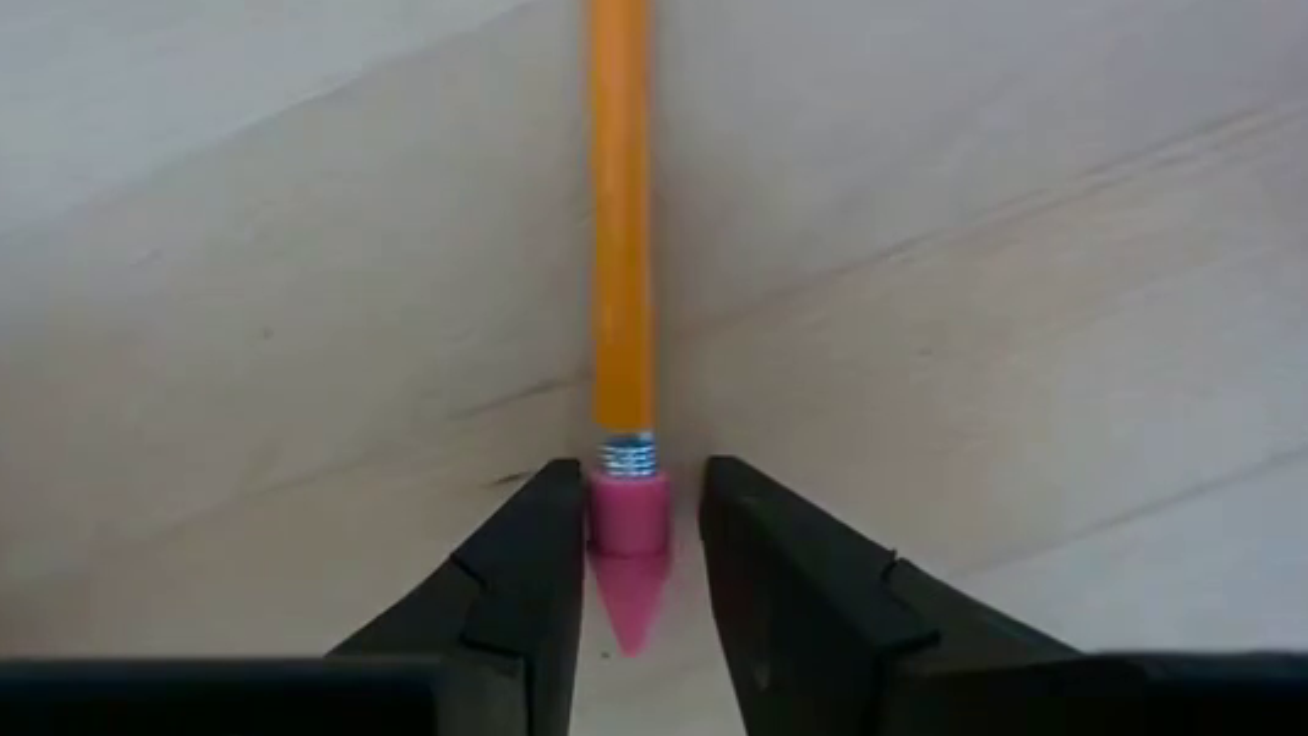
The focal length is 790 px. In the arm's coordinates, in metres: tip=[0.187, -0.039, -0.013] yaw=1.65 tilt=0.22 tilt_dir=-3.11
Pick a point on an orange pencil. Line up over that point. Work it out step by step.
Orange pencil: at (631, 504)
Spot straight below the gripper: (637, 502)
Offset right in the picture ≈ -0.001 m
Offset up in the picture ≈ 0.001 m
Picture right, in the arm's axes = (cos(yaw), sin(yaw)) = (cos(1.65), sin(1.65)) = (-0.079, 0.997)
Picture up, in the arm's axes = (-sin(yaw), cos(yaw)) = (-0.997, -0.079)
Move = offset right · picture right + offset up · picture up = -0.001 · (-0.079, 0.997) + 0.001 · (-0.997, -0.079) = (-0.001, -0.001) m
Target = tip + move = (0.187, -0.039) + (-0.001, -0.001) = (0.186, -0.040) m
Length of the move = √((-0.001)² + (-0.001)²) = 0.001 m
Lined up before moving (within 0.02 m)? 0.001 < 0.02, so yes
